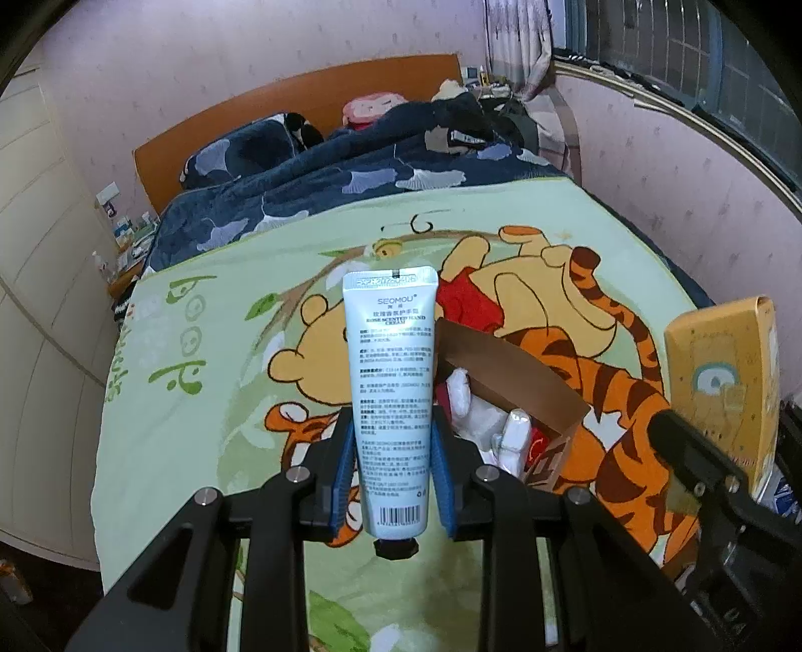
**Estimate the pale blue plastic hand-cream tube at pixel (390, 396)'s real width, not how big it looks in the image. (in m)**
I'd estimate 0.028 m.

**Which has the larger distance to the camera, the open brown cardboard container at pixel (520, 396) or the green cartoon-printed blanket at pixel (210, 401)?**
That's the green cartoon-printed blanket.

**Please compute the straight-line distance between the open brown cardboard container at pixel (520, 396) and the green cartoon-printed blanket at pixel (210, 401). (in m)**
Best guess: 0.573 m.

